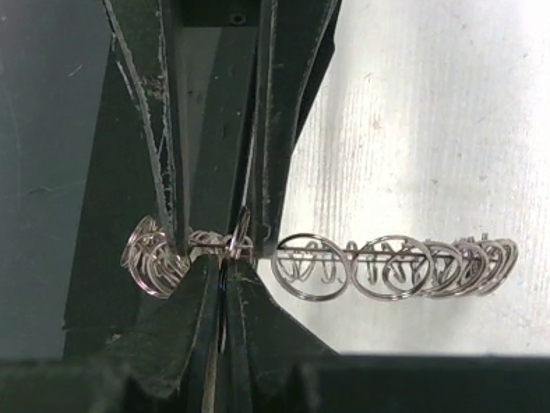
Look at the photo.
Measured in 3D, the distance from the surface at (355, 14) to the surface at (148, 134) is 11.0 inches.
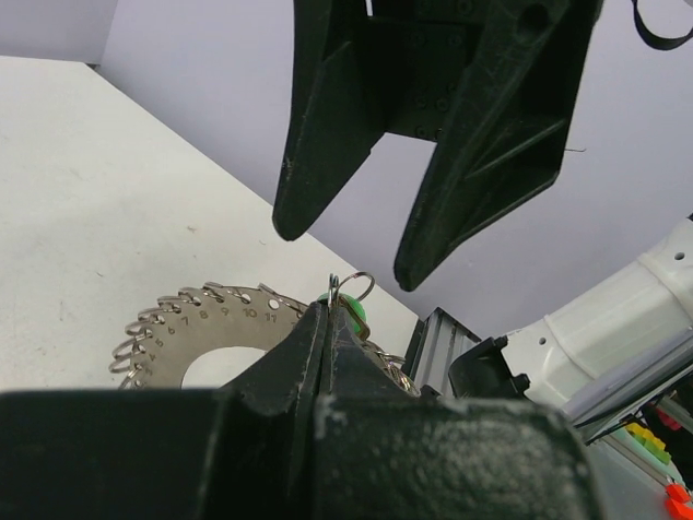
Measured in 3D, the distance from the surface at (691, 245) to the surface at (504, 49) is 12.3 inches.
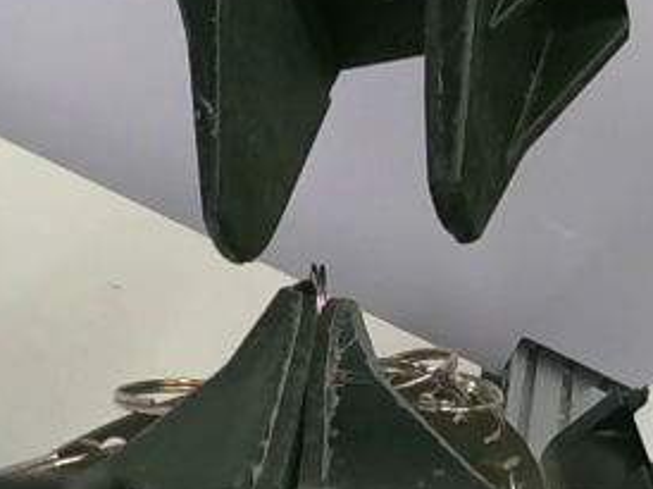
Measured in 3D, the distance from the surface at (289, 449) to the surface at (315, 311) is 1.9 inches.
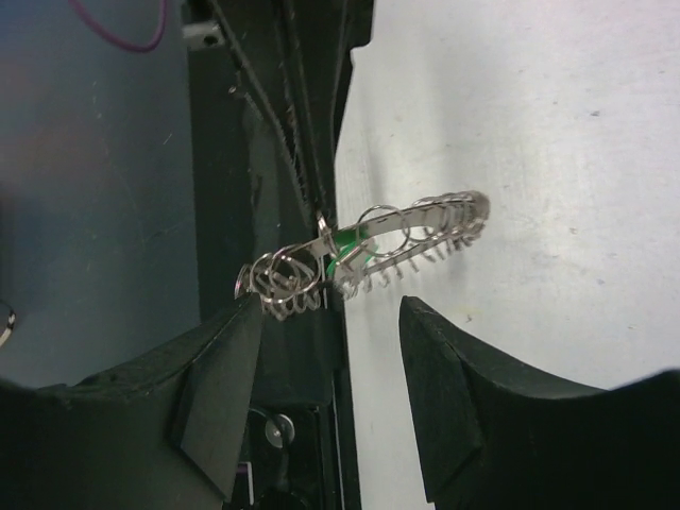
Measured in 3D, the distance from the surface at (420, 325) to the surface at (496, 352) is 1.0 inches.
